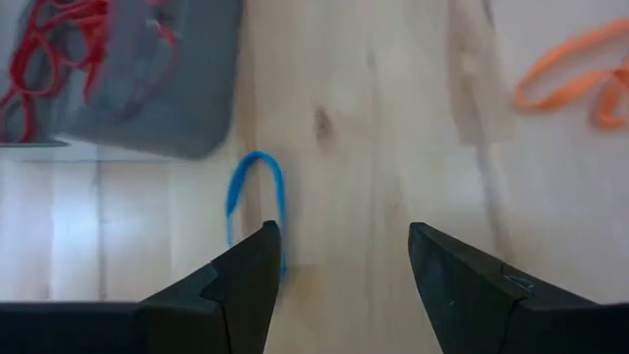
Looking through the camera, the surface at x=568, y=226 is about 12.6 centimeters away.
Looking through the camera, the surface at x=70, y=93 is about 20.4 centimeters away.
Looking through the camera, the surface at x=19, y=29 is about 22.3 centimeters away.
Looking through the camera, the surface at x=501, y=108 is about 13.8 centimeters away.
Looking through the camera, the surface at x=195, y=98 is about 14.2 centimeters away.
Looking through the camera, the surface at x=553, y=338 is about 4.9 centimeters away.
